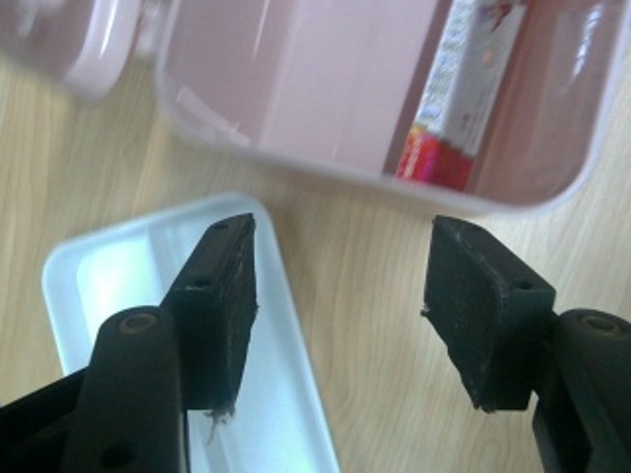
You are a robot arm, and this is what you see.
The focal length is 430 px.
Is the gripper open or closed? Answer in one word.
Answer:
Open
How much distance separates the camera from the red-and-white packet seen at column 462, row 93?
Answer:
approximately 10.7 inches
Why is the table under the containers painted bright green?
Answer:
The table isn't green; it has a light brown wood-grain surface.
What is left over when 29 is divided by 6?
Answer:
A remainder of 5
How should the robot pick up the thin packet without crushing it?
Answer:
Grip it gently by its sides
